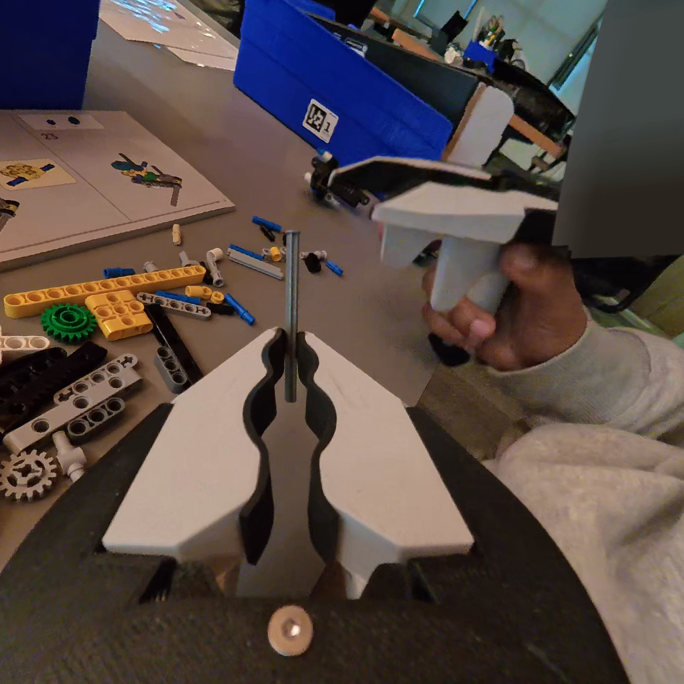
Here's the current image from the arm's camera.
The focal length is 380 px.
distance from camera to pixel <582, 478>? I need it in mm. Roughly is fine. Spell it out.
one hundred ninety-eight millimetres
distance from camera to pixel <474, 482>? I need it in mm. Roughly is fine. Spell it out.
seventy-eight millimetres
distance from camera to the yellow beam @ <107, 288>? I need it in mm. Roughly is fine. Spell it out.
one hundred eighty-five millimetres
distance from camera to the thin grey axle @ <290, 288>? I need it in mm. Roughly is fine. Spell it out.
one hundred forty millimetres
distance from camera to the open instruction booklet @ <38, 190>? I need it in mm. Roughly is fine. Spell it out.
two hundred six millimetres
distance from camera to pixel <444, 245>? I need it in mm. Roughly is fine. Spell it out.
one hundred ninety-one millimetres
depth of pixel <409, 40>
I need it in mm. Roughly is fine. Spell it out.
one thousand five hundred twelve millimetres
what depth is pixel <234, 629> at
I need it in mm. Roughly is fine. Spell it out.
forty-six millimetres
